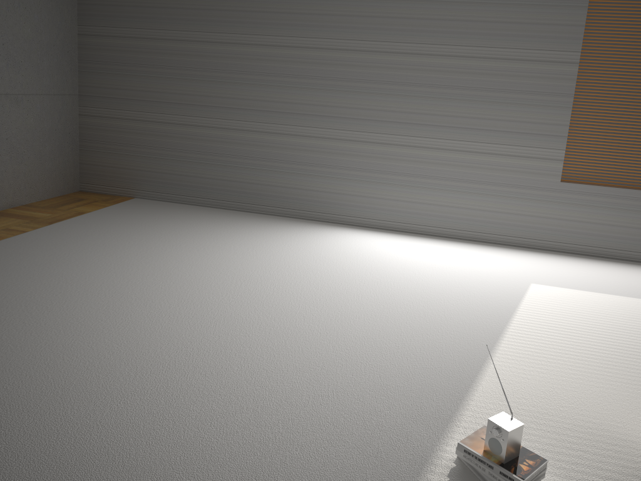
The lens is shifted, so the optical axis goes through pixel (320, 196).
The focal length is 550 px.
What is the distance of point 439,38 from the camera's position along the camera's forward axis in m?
5.15

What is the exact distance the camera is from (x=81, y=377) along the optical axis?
8.22 feet

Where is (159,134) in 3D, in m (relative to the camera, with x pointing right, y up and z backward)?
(-1.74, 0.67, -5.99)

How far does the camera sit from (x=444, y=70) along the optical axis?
5.18 m

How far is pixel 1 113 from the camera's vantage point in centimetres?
514

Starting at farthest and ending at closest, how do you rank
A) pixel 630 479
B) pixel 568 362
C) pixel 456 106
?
pixel 456 106, pixel 568 362, pixel 630 479

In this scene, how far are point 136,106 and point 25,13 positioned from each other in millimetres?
1329

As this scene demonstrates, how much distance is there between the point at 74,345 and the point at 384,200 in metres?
3.40

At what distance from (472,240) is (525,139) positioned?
1075mm

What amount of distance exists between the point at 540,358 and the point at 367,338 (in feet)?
3.10

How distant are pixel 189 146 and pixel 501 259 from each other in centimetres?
337

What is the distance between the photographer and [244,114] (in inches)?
226

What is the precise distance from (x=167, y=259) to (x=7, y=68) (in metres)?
2.59

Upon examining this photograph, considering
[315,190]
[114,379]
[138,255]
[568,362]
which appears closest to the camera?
[114,379]

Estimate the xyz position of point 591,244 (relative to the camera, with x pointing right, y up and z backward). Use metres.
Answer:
(2.52, -0.45, -5.14)

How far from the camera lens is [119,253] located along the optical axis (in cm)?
427

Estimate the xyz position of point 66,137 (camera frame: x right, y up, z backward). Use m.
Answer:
(-2.77, 0.64, -6.03)

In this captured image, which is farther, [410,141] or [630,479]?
[410,141]

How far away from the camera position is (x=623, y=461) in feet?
7.20

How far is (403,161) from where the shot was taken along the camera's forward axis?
542 cm

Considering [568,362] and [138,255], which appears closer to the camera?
[568,362]

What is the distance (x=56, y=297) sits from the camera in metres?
3.36

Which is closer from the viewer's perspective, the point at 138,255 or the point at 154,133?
the point at 138,255
